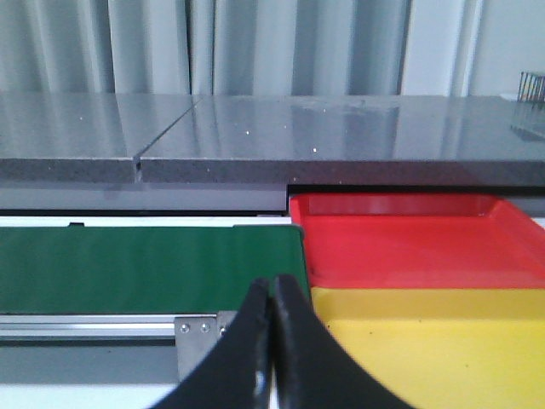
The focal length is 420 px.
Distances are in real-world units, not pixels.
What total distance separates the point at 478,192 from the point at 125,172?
0.534 m

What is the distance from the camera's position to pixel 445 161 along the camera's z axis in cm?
60.9

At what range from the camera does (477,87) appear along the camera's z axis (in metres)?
1.206

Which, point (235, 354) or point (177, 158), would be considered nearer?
point (235, 354)

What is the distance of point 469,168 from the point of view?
612 mm

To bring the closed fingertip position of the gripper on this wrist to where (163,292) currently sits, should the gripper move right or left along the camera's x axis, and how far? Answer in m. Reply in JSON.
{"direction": "left", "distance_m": 0.094}

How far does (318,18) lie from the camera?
118.0 cm

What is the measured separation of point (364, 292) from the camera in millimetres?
425

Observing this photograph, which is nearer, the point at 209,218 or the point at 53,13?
the point at 209,218

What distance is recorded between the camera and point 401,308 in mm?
426

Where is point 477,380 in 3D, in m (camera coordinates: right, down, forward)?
(0.174, 0.156, 0.354)

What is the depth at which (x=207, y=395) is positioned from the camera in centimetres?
6.3

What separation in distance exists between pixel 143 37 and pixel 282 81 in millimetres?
406

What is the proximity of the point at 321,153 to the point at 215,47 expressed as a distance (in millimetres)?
662

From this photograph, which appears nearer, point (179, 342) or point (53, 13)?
point (179, 342)

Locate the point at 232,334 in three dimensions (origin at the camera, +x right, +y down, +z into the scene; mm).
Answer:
(-7, 28, 83)

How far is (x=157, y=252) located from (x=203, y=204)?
244mm

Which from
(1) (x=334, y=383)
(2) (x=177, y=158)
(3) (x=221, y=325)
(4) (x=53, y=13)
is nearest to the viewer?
(1) (x=334, y=383)

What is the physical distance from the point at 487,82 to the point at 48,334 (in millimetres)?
1250

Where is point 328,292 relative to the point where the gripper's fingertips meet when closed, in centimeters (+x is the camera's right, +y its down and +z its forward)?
(5.6, 6.7, 30.9)

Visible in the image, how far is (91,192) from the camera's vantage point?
647 millimetres

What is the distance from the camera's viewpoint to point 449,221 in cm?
63.8

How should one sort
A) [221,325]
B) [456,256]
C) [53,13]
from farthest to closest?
1. [53,13]
2. [456,256]
3. [221,325]

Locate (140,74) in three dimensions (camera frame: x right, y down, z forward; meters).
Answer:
(-0.372, -0.346, 1.218)

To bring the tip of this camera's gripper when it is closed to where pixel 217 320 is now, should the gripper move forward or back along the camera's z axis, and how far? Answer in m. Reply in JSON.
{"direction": "forward", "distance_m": 0.215}

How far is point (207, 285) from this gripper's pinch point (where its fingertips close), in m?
0.263

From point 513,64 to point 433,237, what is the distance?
2.804ft
